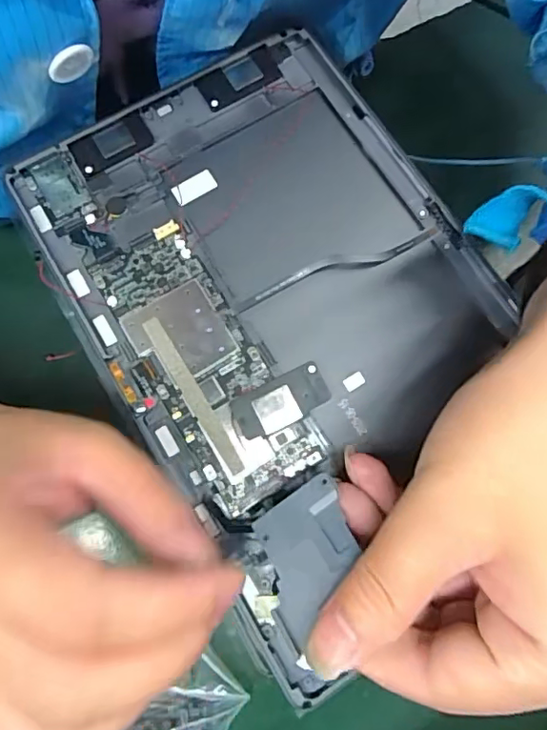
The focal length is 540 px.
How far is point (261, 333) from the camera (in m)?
0.232
